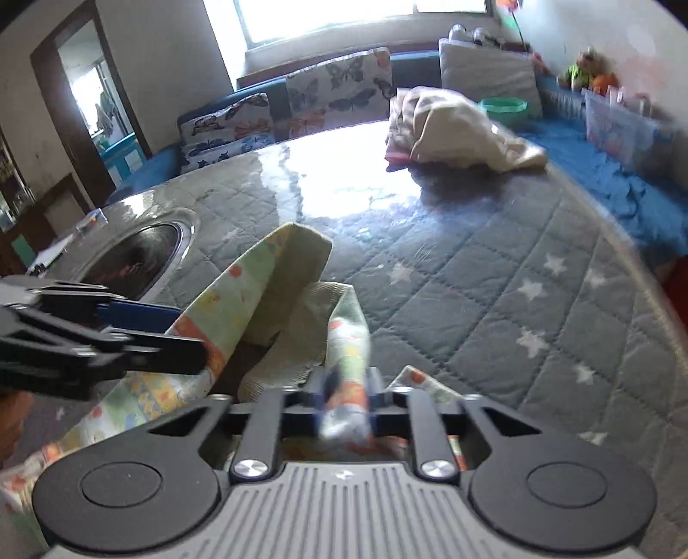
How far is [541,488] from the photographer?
0.139 ft

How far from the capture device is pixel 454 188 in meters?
0.314

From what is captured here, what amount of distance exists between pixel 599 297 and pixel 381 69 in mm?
1735

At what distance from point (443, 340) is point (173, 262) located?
1.023 ft

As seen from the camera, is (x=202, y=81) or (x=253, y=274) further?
(x=202, y=81)

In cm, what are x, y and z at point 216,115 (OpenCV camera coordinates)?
(-74.8, -107.8, 154.2)

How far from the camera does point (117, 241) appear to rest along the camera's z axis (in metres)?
0.451

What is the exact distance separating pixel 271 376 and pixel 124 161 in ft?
12.197

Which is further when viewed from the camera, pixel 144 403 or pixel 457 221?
pixel 457 221

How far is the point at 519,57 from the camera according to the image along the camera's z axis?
1247 millimetres

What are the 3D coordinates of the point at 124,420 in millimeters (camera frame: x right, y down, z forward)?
(-119, 65, 135)

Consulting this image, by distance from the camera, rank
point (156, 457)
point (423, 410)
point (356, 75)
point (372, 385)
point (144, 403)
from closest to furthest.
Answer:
1. point (156, 457)
2. point (423, 410)
3. point (372, 385)
4. point (144, 403)
5. point (356, 75)

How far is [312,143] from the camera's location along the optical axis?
20.25 inches

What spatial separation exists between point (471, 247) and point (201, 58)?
2163mm

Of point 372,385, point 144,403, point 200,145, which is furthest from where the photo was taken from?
point 200,145

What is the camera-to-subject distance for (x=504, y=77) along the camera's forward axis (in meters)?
1.288

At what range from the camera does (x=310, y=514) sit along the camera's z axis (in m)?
0.044

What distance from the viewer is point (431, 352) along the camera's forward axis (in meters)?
0.187

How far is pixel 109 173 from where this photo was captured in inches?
85.42

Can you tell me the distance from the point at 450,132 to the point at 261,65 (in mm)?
2389

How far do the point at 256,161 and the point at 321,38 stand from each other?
2127 mm

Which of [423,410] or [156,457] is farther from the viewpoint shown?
[423,410]

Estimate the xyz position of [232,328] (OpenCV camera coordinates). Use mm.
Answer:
(-69, 17, 188)
